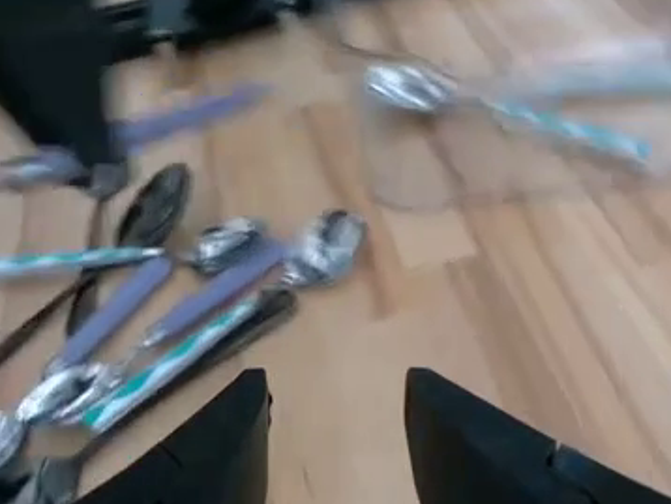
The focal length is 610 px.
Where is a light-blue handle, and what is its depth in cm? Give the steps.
Position in the image: (152, 377)
Opposite edges: (88, 426), (259, 295)
Apparent size = sqrt((259 - 88)**2 + (426 - 295)**2) = 215 px
Real size ~ 10.8 cm
Depth = focal length * real size / apparent size = 610 * 10.8 / 215 = 30.6 cm
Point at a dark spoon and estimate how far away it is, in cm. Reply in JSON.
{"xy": [152, 216], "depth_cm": 36.9}
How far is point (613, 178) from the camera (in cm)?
34.5
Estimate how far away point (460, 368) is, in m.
0.288
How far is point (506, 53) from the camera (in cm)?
44.4
